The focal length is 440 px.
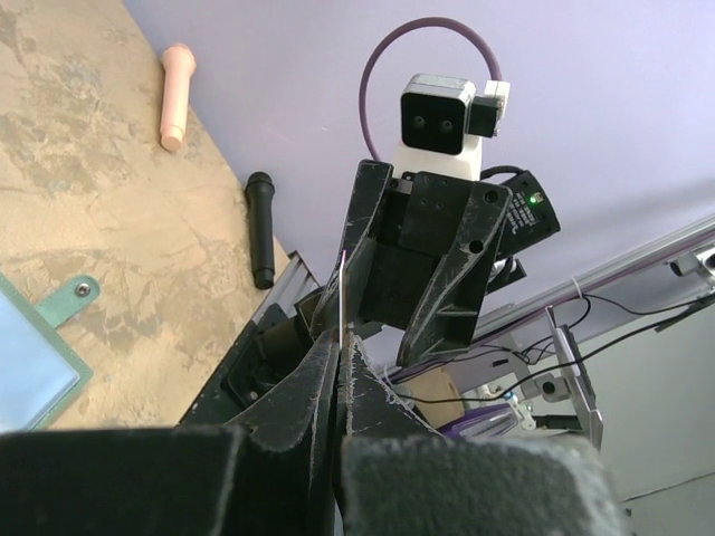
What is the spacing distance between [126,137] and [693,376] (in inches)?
114.06

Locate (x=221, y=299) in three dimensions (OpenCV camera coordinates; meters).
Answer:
(-0.175, 0.034, 0.532)

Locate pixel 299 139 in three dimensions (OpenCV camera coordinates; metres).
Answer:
(-0.110, -0.226, 0.740)

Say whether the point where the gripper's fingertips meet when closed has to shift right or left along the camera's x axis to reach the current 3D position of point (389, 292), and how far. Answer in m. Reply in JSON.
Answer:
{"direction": "right", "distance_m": 0.024}

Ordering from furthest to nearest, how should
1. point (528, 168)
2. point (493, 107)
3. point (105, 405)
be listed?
1. point (528, 168)
2. point (105, 405)
3. point (493, 107)

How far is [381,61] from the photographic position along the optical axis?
68.4 cm

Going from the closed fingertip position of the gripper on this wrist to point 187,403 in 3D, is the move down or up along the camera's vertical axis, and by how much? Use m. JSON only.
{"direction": "down", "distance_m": 0.098}

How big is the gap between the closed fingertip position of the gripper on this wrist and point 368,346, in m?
0.73

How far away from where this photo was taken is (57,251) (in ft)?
1.15

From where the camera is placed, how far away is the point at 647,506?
103.39 inches

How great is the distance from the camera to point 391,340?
0.86 metres

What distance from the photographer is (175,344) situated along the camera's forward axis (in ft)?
1.39

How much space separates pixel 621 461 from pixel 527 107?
9.137 feet

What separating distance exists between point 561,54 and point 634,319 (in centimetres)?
48.3

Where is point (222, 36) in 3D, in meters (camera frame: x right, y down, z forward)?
(-0.226, -0.375, 0.687)

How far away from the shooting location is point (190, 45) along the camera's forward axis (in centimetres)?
69.4

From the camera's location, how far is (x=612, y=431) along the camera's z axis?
2577 millimetres

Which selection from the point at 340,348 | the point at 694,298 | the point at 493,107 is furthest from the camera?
the point at 694,298

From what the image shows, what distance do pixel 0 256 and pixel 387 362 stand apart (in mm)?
673

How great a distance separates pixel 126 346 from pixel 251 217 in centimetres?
36.0

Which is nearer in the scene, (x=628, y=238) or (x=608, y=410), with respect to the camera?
(x=628, y=238)

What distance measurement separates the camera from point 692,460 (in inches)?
102.20

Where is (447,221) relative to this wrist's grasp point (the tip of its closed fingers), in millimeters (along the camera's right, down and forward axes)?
(59, -55, 118)

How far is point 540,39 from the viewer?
24.72 inches

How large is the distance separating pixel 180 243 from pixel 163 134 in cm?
16.5
